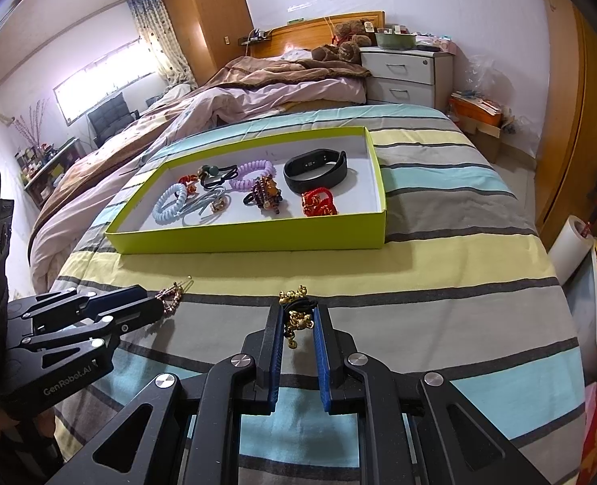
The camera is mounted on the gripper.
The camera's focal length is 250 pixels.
How far away does the clip at pixel (173, 296) sit from the point where this was shot? Tell me briefly.
=> Somewhere near 17.6 centimetres.
In this image, is the surface at (458, 287) over 5.7 centimetres away from the camera?
=> yes
Checking: how far is the surface at (225, 201) from my camera right now? Tell me briefly.
=> Roughly 24.8 centimetres from the viewpoint.
is the surface at (418, 213) more distant from the lens than the surface at (355, 348)
=> yes
What is the depth value of the surface at (357, 65)? Tell me briefly.
=> Maybe 103.2 centimetres.
